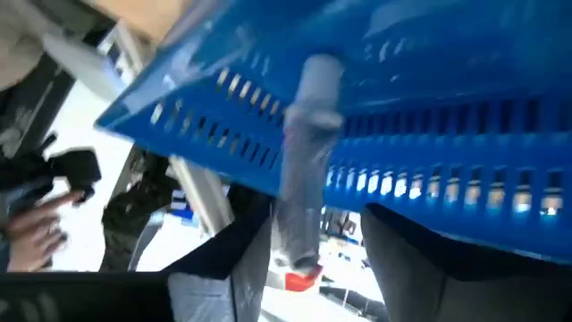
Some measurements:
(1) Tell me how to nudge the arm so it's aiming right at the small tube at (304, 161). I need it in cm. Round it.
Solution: Left: 0 cm, up: 2 cm
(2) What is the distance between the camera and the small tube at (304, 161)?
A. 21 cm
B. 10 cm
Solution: B
